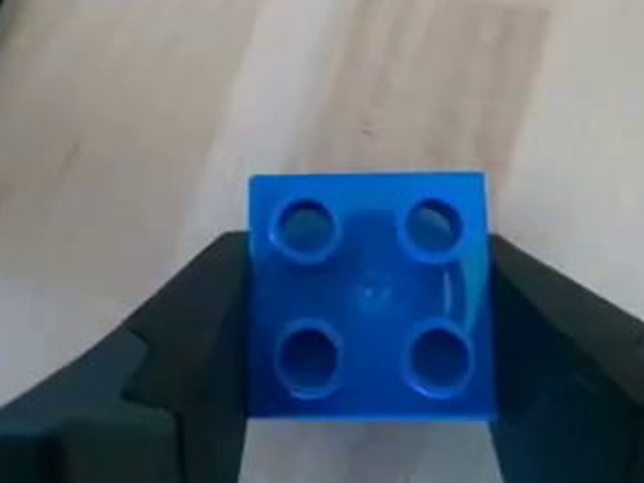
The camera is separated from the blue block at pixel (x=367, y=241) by 9.7 centimeters.
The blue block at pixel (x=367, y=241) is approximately 3.1 centimeters in width.
